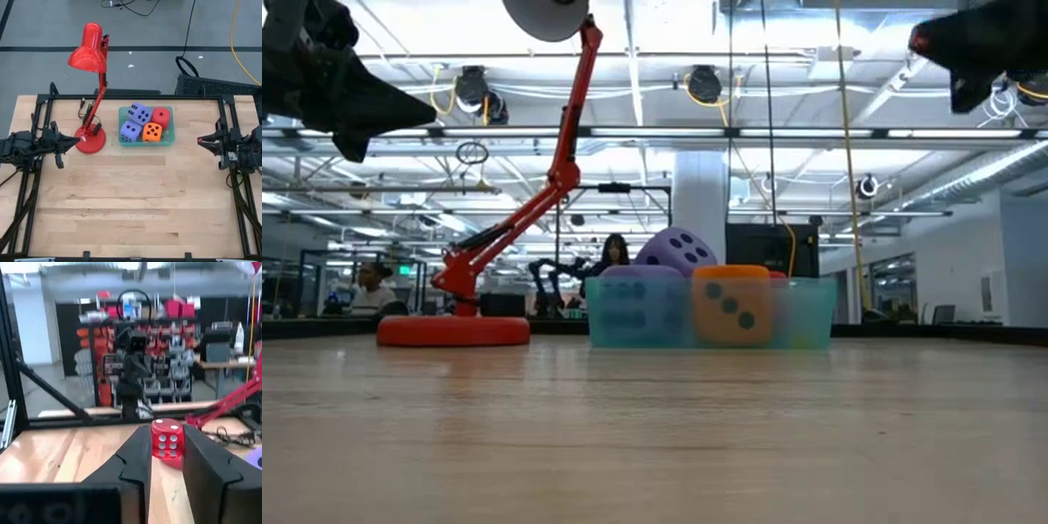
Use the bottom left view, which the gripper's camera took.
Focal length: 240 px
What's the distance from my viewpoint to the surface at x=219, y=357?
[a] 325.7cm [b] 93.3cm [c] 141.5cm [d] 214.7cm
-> d
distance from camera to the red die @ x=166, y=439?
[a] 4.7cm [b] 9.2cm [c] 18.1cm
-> b
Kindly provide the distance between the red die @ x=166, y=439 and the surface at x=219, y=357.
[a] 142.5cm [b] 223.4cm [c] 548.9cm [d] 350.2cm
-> b
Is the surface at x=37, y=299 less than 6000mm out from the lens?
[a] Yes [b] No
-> a
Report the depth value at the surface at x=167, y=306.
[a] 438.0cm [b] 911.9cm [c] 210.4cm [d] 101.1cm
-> c
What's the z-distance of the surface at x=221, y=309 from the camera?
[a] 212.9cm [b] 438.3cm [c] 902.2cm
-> b
